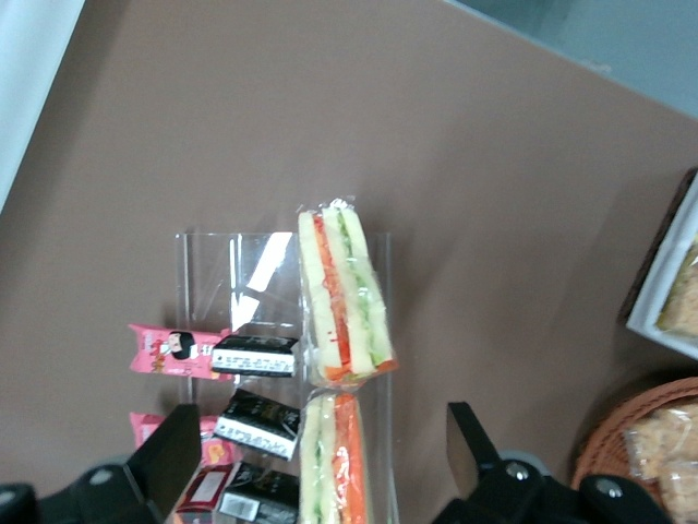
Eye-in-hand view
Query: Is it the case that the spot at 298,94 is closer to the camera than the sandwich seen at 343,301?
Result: no
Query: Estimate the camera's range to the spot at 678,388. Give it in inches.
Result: 17.7
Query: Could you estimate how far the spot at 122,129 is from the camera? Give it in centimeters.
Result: 51.1
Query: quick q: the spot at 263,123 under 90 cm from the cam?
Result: yes
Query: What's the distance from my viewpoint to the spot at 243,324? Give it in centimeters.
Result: 51.6
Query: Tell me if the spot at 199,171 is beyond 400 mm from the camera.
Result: yes
